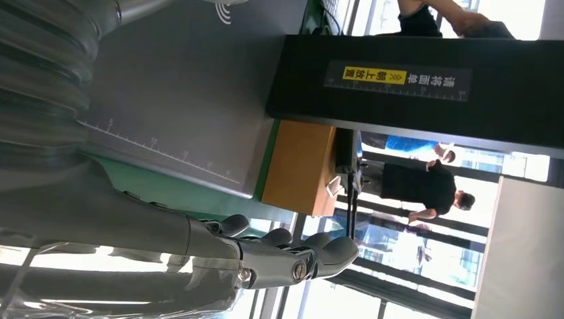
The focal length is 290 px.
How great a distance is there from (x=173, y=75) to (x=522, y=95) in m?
0.423

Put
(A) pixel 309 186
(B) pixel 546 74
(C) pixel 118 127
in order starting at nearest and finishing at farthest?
(C) pixel 118 127 < (B) pixel 546 74 < (A) pixel 309 186

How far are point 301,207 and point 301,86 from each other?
243mm

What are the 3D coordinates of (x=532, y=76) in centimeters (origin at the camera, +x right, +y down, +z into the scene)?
(32.0, -10.6, 36.8)

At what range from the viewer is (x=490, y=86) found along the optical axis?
0.382 meters

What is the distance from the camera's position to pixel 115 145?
0.805 feet

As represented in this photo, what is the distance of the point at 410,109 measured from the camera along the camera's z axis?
410mm

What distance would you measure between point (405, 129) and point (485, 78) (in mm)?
121

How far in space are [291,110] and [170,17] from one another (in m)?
0.241

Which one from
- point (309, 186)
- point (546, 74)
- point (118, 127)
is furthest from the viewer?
point (309, 186)

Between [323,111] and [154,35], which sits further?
[323,111]

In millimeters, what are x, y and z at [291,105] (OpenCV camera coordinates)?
(16, -89, 474)

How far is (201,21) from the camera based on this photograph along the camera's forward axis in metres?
0.310

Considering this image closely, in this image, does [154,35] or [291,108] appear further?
[291,108]

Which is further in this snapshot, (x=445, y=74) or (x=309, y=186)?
(x=309, y=186)

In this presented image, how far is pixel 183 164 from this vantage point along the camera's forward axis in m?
0.328

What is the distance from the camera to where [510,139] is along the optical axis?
36.2 centimetres

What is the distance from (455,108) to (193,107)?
1.119 ft

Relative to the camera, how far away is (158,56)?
268 millimetres

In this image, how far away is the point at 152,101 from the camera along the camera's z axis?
0.887ft

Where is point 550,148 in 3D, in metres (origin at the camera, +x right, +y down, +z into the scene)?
(0.325, -0.014, 0.348)

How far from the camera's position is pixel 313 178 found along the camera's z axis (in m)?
0.574

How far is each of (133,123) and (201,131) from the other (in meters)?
0.094
